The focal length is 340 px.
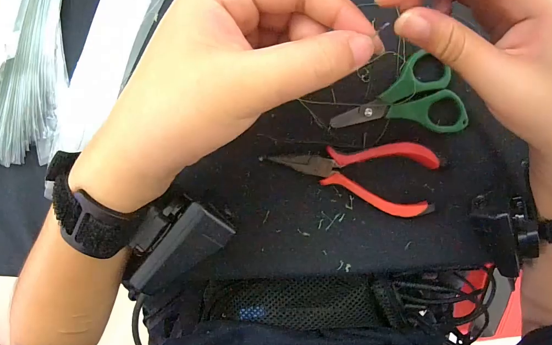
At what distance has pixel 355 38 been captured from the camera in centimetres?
12.8

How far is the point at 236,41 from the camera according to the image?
0.426ft

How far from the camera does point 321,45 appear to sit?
118mm

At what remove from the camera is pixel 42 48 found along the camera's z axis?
204 millimetres

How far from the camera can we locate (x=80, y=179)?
0.141 meters

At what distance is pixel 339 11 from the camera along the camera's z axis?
131mm

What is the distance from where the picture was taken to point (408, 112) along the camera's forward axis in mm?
214

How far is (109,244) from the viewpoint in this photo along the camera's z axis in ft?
0.524

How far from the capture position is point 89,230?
14.8 cm
